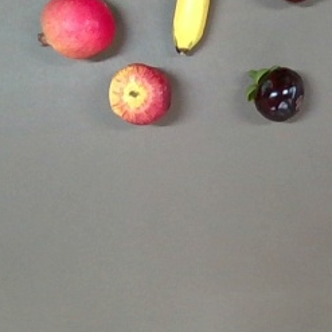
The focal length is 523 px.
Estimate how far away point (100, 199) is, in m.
0.664
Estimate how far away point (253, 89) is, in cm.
59.6
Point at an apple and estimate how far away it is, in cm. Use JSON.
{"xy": [139, 96], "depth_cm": 57.3}
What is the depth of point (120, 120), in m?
0.646
